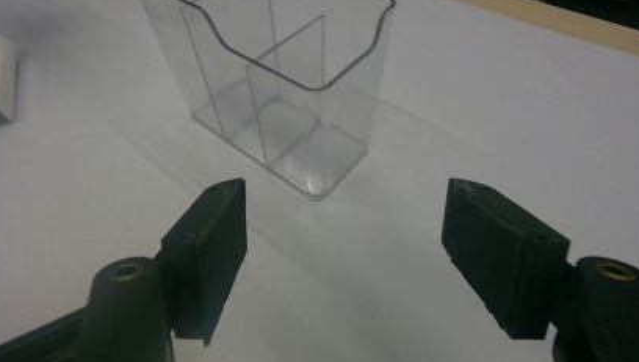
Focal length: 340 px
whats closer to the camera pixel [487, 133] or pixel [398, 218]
pixel [398, 218]
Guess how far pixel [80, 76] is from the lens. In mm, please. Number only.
286
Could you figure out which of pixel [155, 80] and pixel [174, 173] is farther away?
pixel [155, 80]
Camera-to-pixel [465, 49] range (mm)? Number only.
299
